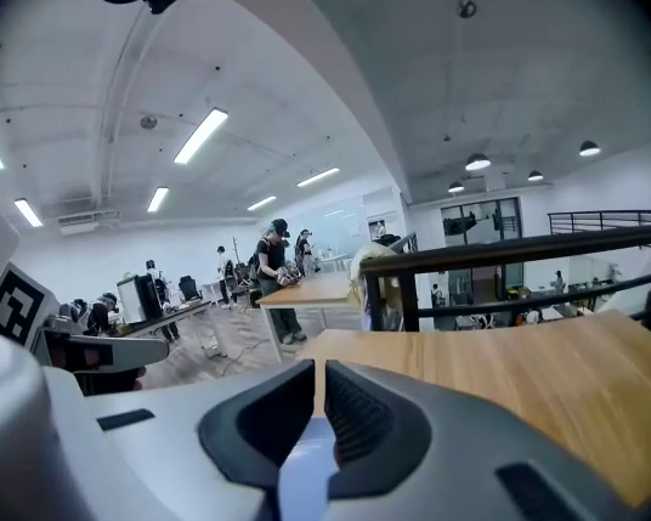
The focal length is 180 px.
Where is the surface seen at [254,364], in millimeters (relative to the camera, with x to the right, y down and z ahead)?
(-791, 1157, 1767)

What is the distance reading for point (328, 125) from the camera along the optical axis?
3588 mm

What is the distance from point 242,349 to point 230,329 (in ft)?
3.345

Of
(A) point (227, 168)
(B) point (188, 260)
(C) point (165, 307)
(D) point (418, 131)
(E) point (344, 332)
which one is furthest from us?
(B) point (188, 260)

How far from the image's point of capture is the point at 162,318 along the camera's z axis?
4.727 ft

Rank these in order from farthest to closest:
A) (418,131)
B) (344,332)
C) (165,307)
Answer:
(418,131)
(165,307)
(344,332)

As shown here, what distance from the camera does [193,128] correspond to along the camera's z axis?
2458 mm

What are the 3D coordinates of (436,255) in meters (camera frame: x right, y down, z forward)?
(0.392, -0.021, 0.592)

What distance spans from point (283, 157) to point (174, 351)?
496.3 cm

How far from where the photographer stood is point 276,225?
6.995 feet

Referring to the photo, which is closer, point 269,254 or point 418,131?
point 269,254

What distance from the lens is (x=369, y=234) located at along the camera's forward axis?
5.084m

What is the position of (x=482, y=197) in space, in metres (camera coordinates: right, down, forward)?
(5.213, -2.166, 4.867)

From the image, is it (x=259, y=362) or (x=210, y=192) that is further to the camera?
(x=210, y=192)

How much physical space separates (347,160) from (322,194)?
126.4 cm

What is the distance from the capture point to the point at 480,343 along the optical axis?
409mm

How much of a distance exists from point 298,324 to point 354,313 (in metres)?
0.912

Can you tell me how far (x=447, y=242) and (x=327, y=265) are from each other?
14.152 feet

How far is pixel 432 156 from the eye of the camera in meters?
4.401

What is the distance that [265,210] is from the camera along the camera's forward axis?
629.2cm

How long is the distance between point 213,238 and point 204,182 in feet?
5.879

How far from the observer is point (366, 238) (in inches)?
199.88

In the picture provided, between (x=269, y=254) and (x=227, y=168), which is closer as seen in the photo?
(x=269, y=254)
